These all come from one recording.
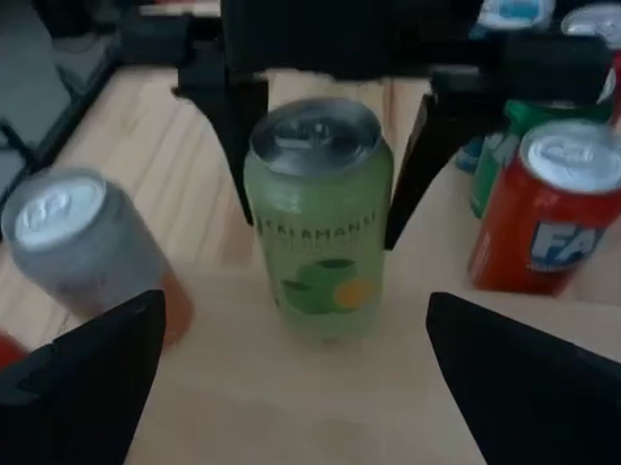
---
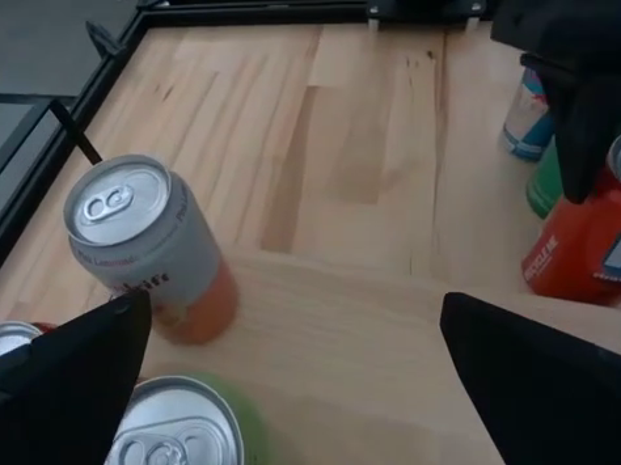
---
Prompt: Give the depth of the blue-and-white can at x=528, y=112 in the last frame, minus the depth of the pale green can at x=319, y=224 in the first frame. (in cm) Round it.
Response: 16 cm

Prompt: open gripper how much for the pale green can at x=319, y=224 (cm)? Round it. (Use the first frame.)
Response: 6 cm

